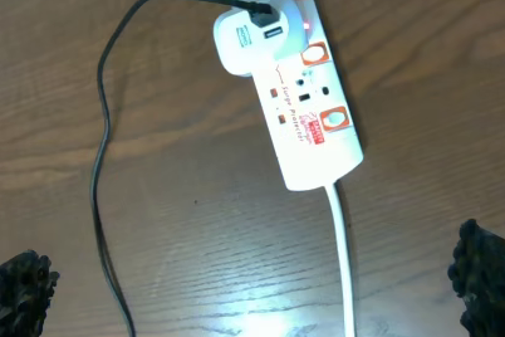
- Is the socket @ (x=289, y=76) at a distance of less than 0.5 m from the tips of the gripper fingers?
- yes
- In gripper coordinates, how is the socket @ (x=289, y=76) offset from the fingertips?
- right: 0.042 m, then down: 0.031 m, then forward: 0.243 m
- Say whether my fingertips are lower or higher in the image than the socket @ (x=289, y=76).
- lower
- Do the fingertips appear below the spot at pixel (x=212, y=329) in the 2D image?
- no
